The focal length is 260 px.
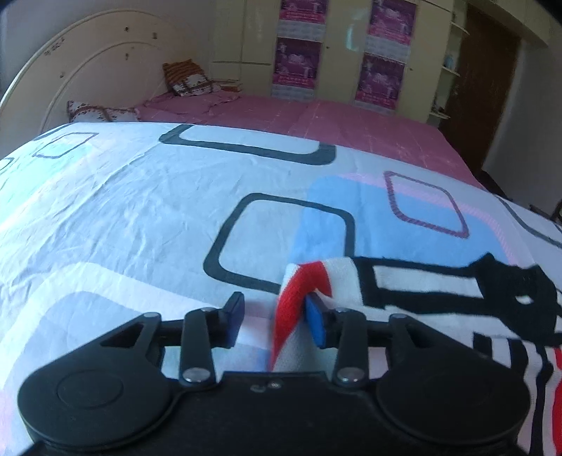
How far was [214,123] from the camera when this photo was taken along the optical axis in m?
1.154

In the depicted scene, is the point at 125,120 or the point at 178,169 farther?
the point at 125,120

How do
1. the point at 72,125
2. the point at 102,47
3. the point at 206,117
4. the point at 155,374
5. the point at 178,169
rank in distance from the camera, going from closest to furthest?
the point at 155,374, the point at 178,169, the point at 72,125, the point at 102,47, the point at 206,117

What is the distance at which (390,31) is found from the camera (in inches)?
58.57

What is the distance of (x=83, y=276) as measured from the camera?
0.150 meters

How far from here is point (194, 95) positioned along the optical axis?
141.1cm

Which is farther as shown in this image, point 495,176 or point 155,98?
point 495,176

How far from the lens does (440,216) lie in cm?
25.2

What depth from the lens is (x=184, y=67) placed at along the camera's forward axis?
1.399m

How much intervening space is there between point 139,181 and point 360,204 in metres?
0.226

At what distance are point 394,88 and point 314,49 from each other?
75.5cm

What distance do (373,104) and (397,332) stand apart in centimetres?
238.2

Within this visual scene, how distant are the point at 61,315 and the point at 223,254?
127 mm

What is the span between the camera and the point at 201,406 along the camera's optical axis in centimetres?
4.8

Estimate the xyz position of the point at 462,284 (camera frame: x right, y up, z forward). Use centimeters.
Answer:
(15.6, -3.9, 17.5)

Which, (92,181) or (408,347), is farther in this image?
(92,181)

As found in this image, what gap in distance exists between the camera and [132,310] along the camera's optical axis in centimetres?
14.0

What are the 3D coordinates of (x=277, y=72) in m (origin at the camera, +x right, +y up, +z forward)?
(0.018, 1.430, 1.929)

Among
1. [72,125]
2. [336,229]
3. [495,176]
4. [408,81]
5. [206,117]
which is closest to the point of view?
[336,229]

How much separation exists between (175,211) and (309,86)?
221.0 cm

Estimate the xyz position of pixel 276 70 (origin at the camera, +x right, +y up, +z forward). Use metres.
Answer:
(0.009, 1.445, 1.922)

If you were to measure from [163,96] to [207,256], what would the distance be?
157.2 cm

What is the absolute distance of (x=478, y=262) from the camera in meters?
0.191
